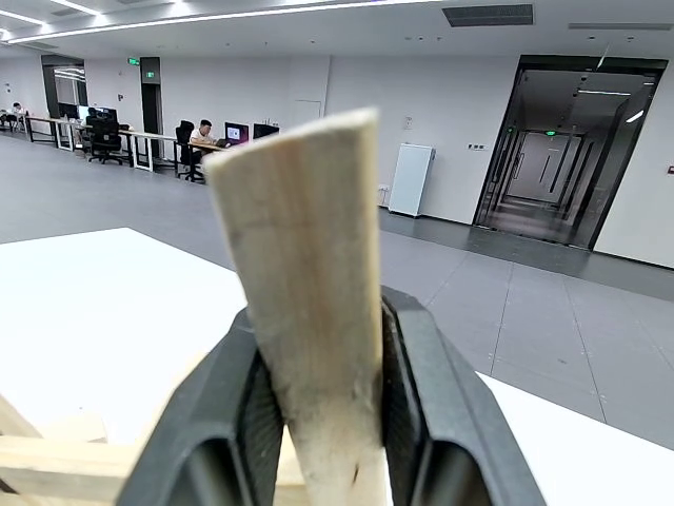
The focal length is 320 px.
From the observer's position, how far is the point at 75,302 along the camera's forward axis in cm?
44.3

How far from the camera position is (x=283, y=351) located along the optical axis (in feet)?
0.21

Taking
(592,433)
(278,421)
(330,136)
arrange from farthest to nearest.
(592,433) > (278,421) > (330,136)

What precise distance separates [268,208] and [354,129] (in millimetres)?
19

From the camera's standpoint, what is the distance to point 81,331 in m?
0.39

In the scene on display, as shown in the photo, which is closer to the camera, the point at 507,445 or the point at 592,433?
the point at 507,445

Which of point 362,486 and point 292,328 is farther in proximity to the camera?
point 362,486

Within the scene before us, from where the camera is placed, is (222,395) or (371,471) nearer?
(222,395)

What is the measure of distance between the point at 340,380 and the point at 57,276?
618mm

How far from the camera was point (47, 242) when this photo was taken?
24.17 inches

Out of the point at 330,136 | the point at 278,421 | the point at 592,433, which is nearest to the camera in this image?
the point at 330,136

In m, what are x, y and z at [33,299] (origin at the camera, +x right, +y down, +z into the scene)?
(-0.411, 0.037, 0.432)

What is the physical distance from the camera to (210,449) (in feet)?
0.18

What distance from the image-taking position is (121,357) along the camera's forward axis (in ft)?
1.17

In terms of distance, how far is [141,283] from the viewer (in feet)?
1.72

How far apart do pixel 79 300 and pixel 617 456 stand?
2.188ft

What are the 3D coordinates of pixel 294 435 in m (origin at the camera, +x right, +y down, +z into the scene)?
(-0.010, 0.039, 0.077)

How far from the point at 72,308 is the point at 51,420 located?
0.682ft

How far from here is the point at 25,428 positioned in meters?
0.17

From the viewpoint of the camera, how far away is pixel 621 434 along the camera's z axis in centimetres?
34.3

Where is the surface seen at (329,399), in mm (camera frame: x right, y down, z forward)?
(-1, 27, 68)

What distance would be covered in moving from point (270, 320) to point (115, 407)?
1.053 ft

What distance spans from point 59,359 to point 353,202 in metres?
0.42
